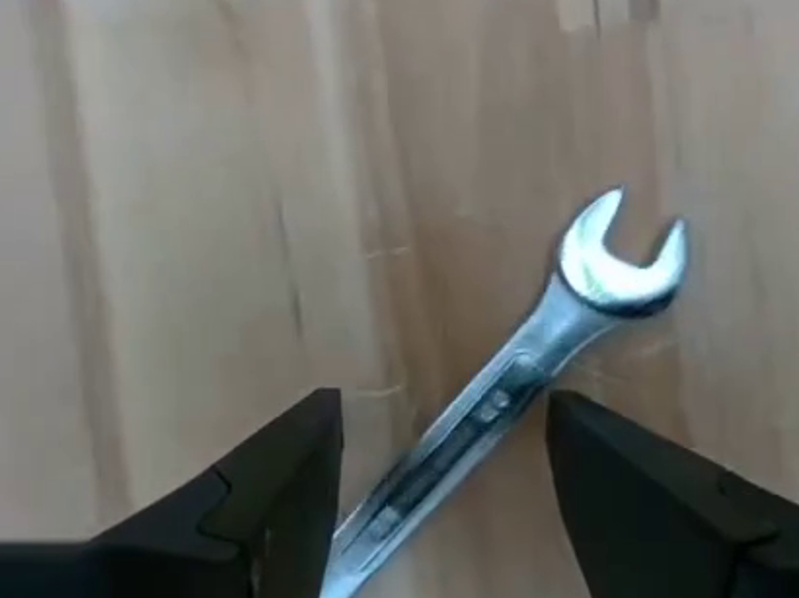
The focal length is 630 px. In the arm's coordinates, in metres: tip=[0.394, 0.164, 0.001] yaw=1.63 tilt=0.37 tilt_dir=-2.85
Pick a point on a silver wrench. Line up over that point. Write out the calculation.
Silver wrench: at (534, 369)
Where the gripper would land: (451, 407)
Gap right in the picture ≈ 0.014 m
Gap up in the picture ≈ 0.007 m
Picture right, in the arm's axes = (cos(yaw), sin(yaw)) = (cos(1.63), sin(1.63)) = (-0.059, 0.998)
Picture up, in the arm's axes = (-sin(yaw), cos(yaw)) = (-0.998, -0.059)
Move = gap right × picture right + gap up × picture up = 0.014 × (-0.059, 0.998) + 0.007 × (-0.998, -0.059) = (-0.008, 0.014) m
Target = tip + move = (0.394, 0.164) + (-0.008, 0.014) = (0.386, 0.178) m
Length of the move = √((-0.008)² + 0.014²) = 0.016 m
Lined up before the move (within 0.02 m)? 0.016 < 0.02, so yes
